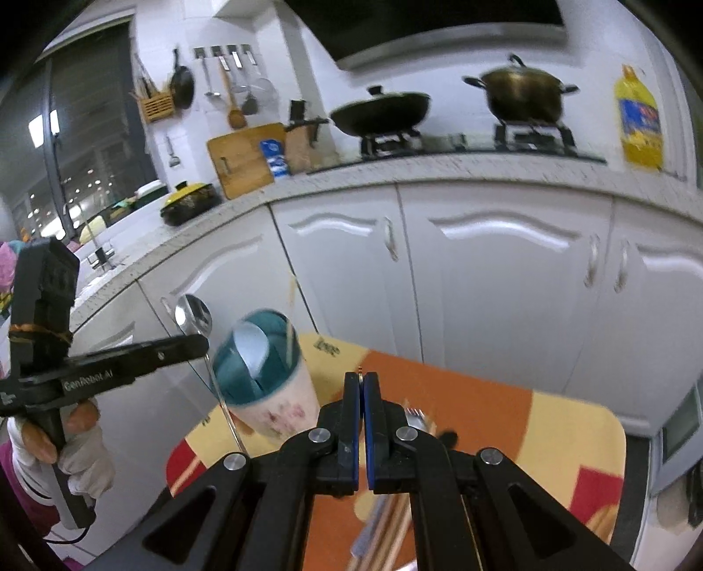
- How much extra distance from the camera does the surface at (165, 251) have compared with the surface at (569, 438)? Measure in millimeters.
= 325
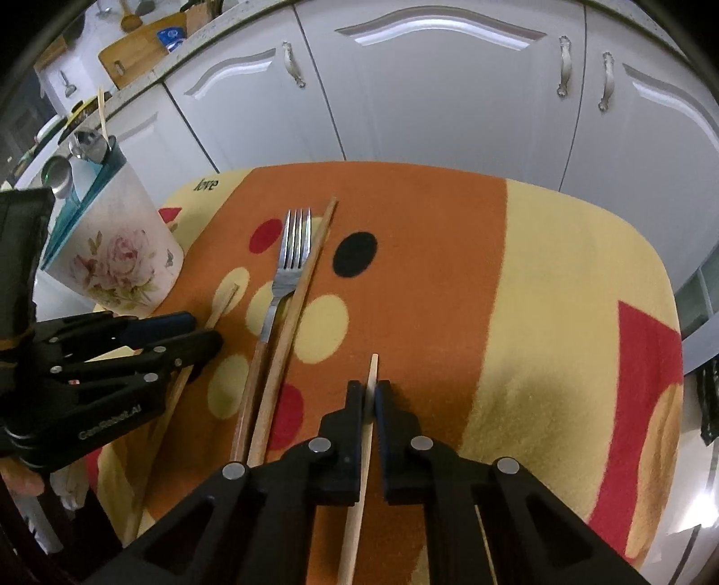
- How much extra distance from the camera does the surface at (563, 168) have compared with the surface at (188, 282)? Measure in millimeters.
= 133
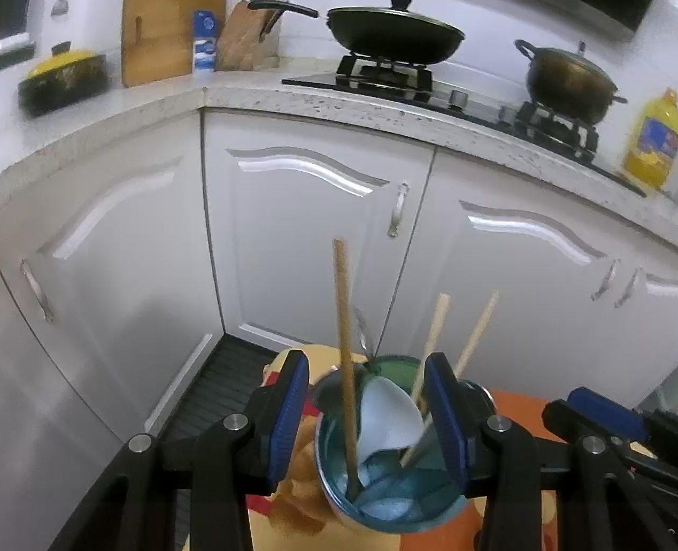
- How much extra distance from the camera does the surface at (355, 4) have compared with the surface at (529, 142)? Measure in millimeters.
= 336
